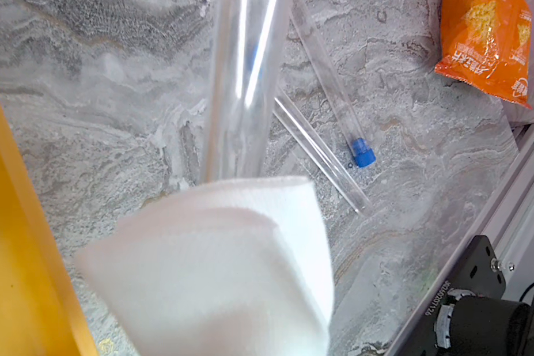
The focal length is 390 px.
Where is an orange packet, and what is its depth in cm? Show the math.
Location: (484, 31)
Opposite edges: (440, 19), (531, 25)
Apparent span = sqrt((531 - 440)^2 + (25 - 19)^2) = 91 px
Physical span ≈ 9.3 cm
Depth = focal length * physical span / apparent span = 390 * 9.3 / 91 = 39.9 cm
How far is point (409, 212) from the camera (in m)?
0.356
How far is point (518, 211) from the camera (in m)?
0.470
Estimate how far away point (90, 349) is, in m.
0.142
